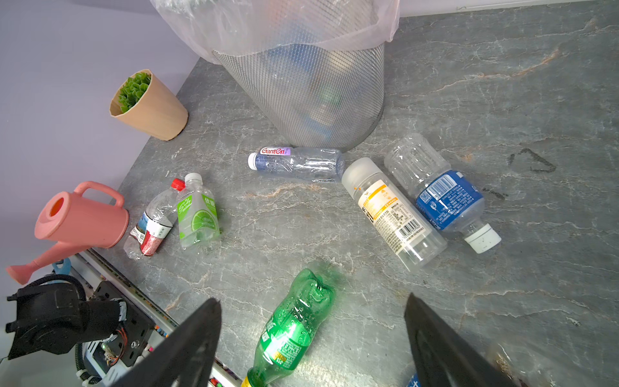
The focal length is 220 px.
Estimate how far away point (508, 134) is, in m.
0.319
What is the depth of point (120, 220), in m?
0.529
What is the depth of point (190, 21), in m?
0.189
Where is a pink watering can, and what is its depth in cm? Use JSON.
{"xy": [76, 221], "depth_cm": 45.5}
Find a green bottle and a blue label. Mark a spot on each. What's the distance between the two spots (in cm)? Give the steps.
Green bottle: pixel (304, 309), depth ≈ 27.4 cm
Blue label: pixel (450, 195), depth ≈ 26.0 cm
Difference across the image ≈ 22.1 cm
Depth difference = 27.4 - 26.0 = 1.4 cm
Straight-line distance = √(difference across the image² + depth difference²) = √(22.1² + 1.4²) = 22.1 cm
